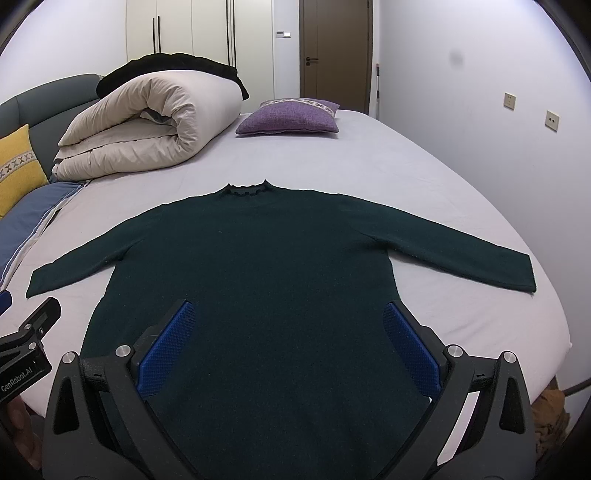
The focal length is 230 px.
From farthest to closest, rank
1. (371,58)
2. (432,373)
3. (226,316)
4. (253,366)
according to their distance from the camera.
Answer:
(371,58)
(226,316)
(253,366)
(432,373)

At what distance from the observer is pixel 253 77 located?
1.752 meters

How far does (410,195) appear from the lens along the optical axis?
485mm

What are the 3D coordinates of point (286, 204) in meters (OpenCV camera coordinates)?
(-0.010, -0.068, 0.456)

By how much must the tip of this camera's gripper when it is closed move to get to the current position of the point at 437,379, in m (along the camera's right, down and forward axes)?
(0.050, 0.013, -0.073)

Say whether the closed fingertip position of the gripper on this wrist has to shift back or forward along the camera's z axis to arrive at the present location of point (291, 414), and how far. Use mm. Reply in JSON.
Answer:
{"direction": "forward", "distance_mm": 40}

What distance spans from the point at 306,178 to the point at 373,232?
253 mm

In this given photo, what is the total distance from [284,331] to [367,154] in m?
0.641

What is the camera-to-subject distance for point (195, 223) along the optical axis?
0.414 metres

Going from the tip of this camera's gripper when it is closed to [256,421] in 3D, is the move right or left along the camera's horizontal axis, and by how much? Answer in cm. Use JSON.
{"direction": "left", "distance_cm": 3.4}

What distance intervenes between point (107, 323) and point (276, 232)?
0.321 metres

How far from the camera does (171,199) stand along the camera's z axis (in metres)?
0.511

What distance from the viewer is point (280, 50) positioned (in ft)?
6.060

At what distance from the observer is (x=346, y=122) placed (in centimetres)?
102.3

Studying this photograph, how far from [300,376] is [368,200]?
38.6 centimetres

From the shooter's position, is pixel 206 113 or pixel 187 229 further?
pixel 206 113

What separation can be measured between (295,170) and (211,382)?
1.765 ft

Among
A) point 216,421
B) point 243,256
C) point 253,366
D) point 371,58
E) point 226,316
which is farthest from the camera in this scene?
point 371,58

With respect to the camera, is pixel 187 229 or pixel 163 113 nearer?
pixel 187 229

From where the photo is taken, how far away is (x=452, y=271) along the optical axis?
1.006 ft

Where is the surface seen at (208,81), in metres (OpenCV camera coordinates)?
(-0.324, -0.615, 0.698)

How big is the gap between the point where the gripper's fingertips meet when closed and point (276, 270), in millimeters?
194

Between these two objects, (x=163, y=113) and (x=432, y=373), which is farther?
(x=163, y=113)

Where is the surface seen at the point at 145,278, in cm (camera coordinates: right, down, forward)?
(-23.3, 6.6, 31.0)

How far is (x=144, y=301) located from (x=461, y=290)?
0.481 metres

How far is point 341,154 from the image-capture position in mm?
682

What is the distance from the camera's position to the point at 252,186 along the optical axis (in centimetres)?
50.8
